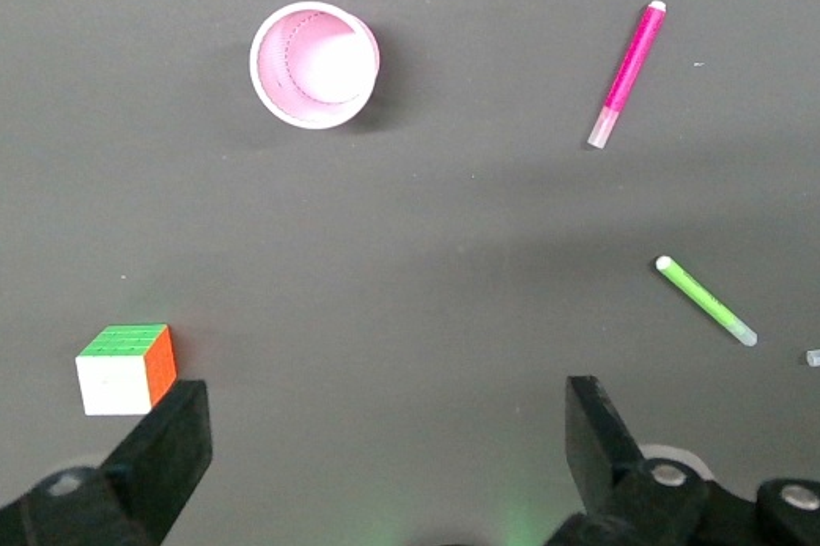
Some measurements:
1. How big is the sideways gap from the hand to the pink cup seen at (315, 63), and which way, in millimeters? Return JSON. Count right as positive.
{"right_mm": -88}
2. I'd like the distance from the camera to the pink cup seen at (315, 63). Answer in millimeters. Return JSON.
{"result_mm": 528}
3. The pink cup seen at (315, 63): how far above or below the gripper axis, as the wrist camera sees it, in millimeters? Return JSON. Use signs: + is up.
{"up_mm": 137}
